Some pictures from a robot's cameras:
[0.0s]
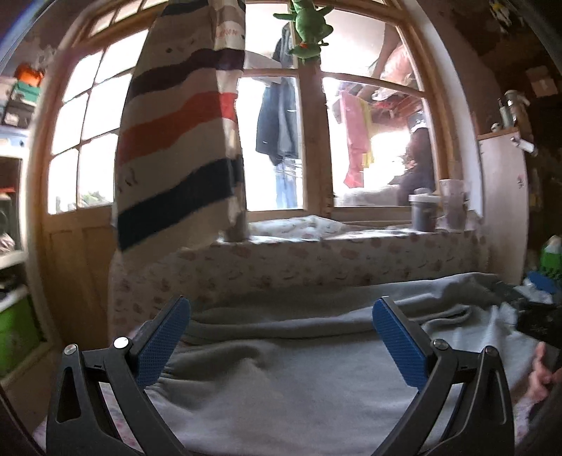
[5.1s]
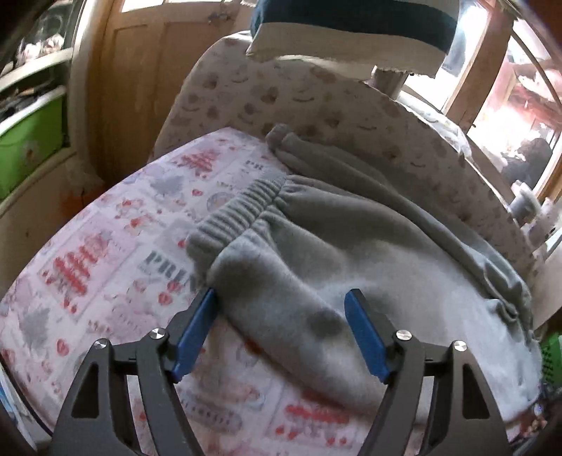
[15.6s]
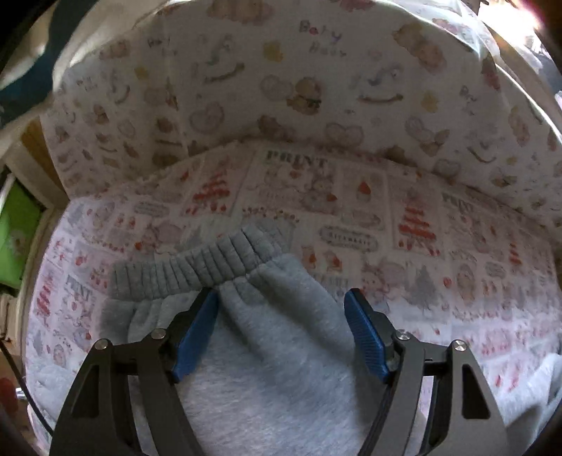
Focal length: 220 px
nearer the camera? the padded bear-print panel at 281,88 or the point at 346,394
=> The point at 346,394
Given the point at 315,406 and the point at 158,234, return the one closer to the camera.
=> The point at 315,406
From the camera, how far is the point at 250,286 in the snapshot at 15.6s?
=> 120 millimeters
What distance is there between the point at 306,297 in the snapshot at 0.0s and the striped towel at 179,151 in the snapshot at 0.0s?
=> 373 millimeters
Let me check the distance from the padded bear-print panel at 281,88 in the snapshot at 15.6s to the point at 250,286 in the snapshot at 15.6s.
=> 146 millimeters
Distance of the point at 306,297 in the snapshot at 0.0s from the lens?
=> 443 millimeters
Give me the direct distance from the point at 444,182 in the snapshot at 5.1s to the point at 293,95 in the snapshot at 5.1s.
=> 340 millimeters
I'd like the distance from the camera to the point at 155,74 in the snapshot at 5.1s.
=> 476 millimeters
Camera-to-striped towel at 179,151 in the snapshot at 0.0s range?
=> 301 millimeters
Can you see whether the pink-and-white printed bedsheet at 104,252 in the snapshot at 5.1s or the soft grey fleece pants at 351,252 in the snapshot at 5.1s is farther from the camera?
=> The soft grey fleece pants
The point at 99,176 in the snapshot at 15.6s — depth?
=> 283 millimeters
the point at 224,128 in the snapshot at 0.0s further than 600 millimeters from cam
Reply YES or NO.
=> NO
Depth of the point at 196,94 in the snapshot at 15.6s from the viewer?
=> 149 millimeters
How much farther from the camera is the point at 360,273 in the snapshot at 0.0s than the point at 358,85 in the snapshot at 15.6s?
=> 360 millimeters
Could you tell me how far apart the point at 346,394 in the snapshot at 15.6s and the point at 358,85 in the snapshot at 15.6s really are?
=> 201 millimeters
